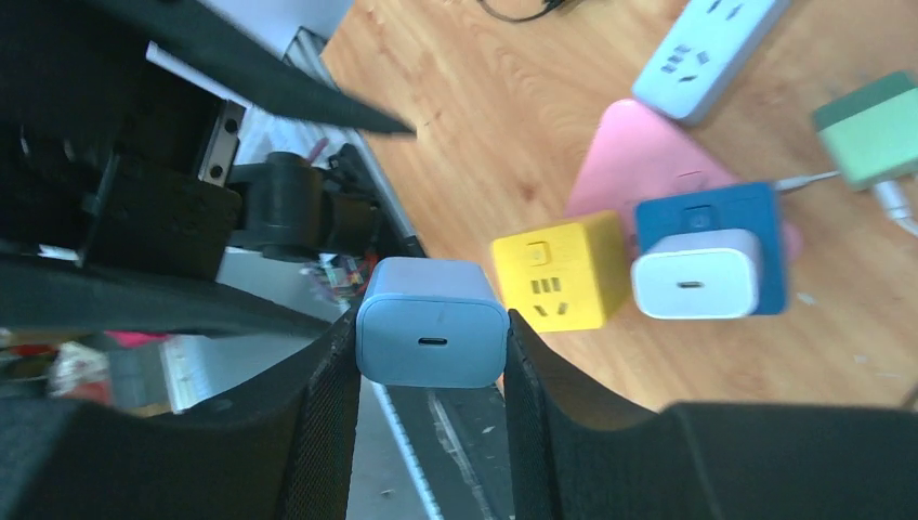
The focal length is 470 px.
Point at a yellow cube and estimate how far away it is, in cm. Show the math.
Pixel: (559, 262)
Endpoints: (552, 226), (578, 330)
Apparent size = √((578 − 552)² + (330 − 226)²) = 107 px
Physical size ≈ 5.9 cm
Distance from the camera = focal length × physical size ÷ apparent size = 470 × 5.9 ÷ 107 = 25.9 cm
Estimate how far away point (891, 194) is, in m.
0.225
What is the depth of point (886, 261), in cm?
24.2
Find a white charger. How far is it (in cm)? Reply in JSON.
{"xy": [696, 273], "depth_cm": 17.9}
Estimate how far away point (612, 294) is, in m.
0.255
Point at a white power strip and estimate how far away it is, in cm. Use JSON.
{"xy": [718, 31], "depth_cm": 27.4}
